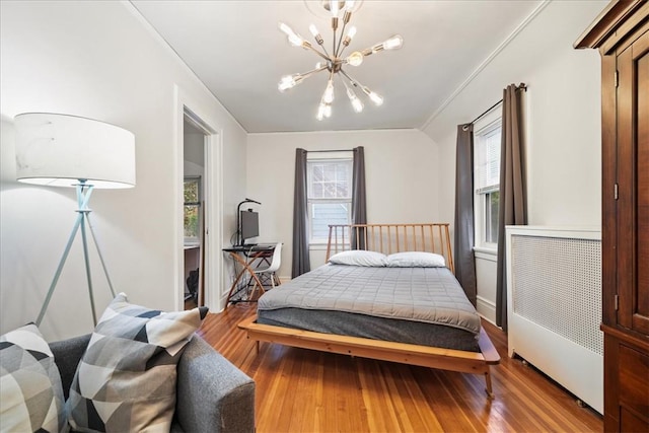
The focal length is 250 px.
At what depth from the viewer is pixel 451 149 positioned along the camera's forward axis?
11.3ft

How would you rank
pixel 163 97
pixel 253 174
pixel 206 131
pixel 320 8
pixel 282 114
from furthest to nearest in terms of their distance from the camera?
pixel 253 174 → pixel 282 114 → pixel 206 131 → pixel 163 97 → pixel 320 8

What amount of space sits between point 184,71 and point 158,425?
2586 mm

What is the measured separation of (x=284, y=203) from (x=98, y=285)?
2.84 meters

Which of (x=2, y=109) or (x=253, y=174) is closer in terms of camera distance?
(x=2, y=109)

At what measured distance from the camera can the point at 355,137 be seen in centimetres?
403

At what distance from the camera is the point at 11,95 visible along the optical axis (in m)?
1.06

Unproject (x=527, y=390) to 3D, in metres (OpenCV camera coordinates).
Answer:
(1.24, 1.07, 1.52)

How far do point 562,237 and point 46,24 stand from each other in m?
2.99

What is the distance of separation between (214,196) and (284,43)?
187 cm

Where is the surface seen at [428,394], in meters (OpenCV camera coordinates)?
(0.63, 1.08, 1.50)

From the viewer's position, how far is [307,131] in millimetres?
4059

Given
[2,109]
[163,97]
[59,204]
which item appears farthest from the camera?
[163,97]

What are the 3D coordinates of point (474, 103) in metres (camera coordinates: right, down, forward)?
(1.65, -1.24, 2.73)

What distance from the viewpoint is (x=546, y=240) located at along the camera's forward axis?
1632 mm

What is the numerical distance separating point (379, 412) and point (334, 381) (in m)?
0.37

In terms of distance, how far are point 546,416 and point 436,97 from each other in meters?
2.94

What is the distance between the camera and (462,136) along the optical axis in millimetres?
3053

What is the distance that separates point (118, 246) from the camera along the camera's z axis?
1.58 meters

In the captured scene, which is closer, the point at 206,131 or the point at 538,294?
the point at 538,294

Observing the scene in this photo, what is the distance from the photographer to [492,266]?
2.64 meters

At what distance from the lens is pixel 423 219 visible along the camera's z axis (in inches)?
154
